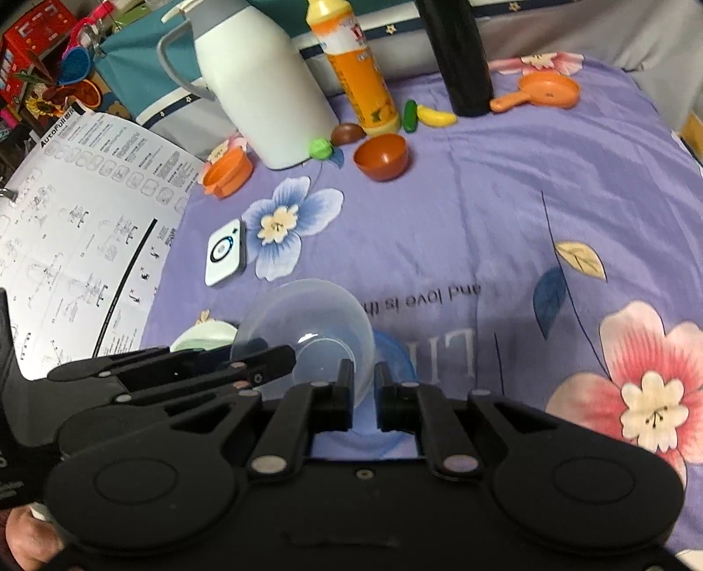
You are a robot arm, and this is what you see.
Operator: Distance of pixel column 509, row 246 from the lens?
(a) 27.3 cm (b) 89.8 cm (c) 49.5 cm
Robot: a
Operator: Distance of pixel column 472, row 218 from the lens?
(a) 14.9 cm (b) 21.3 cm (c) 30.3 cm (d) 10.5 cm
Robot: c
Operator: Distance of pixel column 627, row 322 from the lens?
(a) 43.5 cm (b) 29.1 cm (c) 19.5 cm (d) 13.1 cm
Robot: c
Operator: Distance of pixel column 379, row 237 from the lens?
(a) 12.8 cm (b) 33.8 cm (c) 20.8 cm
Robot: b
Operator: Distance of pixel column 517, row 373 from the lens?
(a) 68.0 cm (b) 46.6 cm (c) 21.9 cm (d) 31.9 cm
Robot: c
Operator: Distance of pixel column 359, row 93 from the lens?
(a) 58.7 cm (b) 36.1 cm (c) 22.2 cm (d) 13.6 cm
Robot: b
